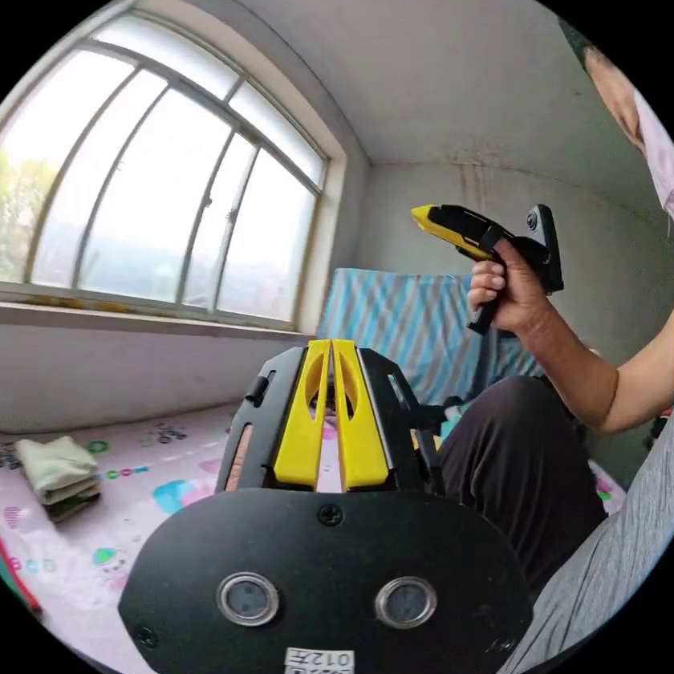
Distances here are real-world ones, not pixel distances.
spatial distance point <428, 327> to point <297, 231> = 135 centimeters
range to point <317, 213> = 203 centimeters
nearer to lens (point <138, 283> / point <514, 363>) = Point <138, 283>
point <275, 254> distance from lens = 168 centimeters
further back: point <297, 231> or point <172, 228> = Point <297, 231>
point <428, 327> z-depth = 145 centimeters
